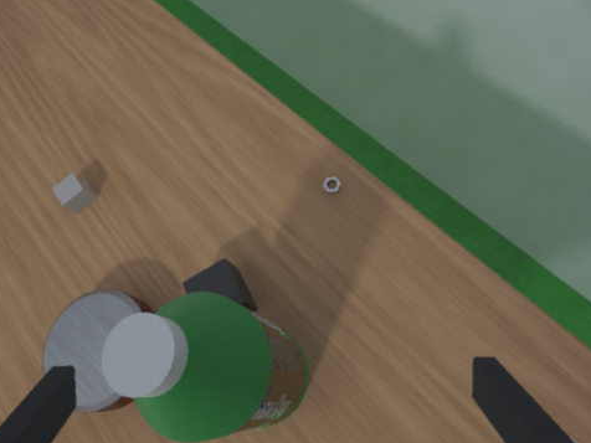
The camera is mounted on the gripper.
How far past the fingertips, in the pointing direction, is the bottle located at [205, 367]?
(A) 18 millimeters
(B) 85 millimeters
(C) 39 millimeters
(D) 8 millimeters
B
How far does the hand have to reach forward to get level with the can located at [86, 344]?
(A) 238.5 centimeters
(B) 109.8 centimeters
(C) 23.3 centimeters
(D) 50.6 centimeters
C
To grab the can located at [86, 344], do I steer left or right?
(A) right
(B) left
B
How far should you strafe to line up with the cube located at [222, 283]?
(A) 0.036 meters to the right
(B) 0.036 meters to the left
B
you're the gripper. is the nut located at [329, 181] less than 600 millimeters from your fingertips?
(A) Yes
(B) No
A
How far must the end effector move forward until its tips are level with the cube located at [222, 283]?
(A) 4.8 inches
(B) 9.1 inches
B
